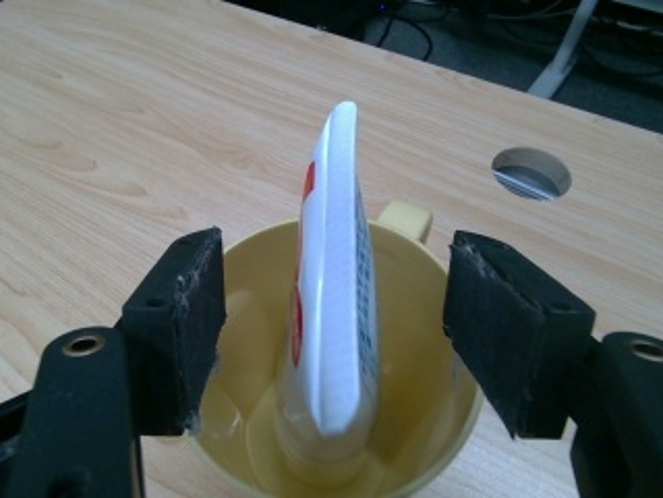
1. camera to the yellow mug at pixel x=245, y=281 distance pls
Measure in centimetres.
The depth is 15.4 centimetres.
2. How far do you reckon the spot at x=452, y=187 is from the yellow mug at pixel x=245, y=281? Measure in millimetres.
That's roughly 187 millimetres.
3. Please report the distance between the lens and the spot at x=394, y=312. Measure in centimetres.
It's 16.2 centimetres away.
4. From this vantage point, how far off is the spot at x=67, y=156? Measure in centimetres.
It's 31.3 centimetres away.
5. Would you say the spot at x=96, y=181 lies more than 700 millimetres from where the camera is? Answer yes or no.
no
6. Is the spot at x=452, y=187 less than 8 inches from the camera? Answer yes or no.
no
